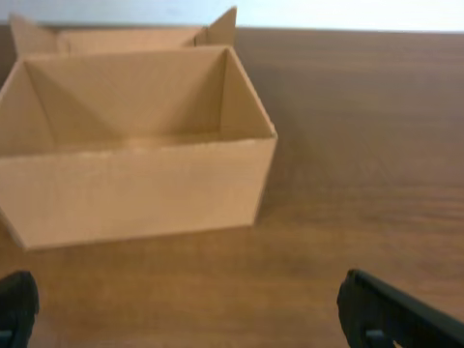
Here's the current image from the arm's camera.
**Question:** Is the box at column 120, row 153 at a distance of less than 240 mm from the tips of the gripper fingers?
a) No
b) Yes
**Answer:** b

